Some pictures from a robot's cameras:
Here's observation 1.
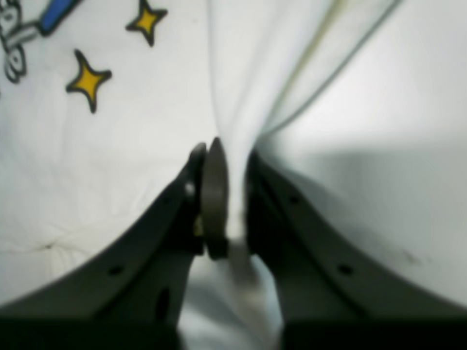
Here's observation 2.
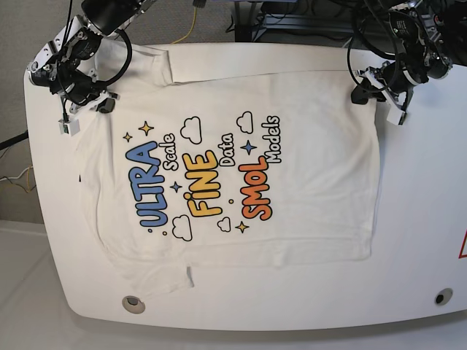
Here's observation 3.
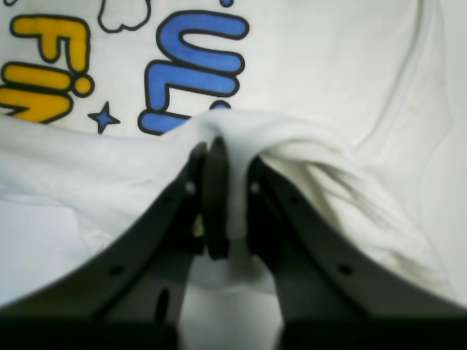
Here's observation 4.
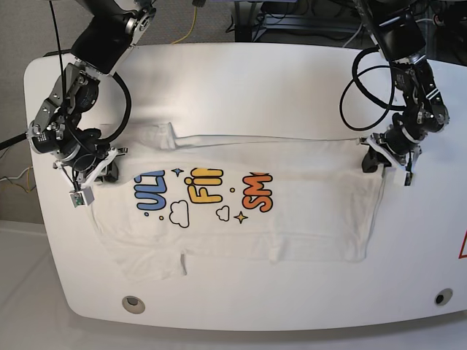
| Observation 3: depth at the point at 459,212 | 17.9 cm. |
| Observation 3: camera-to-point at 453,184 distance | 18.0 cm. |
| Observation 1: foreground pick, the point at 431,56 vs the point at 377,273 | The point at 377,273. |
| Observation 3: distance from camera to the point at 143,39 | 18.1 cm. |
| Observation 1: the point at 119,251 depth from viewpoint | 6.4 cm. |
